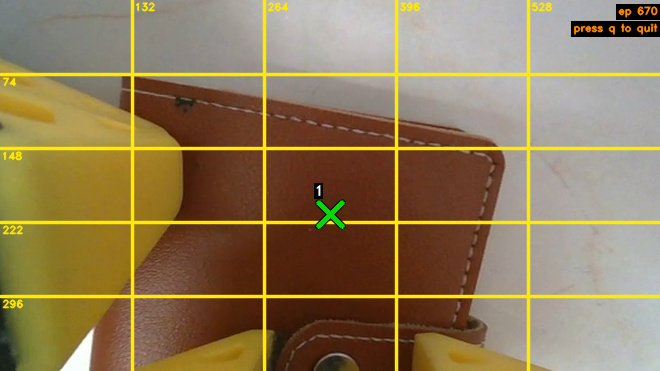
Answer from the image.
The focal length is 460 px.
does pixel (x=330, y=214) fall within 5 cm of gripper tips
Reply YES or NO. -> YES.
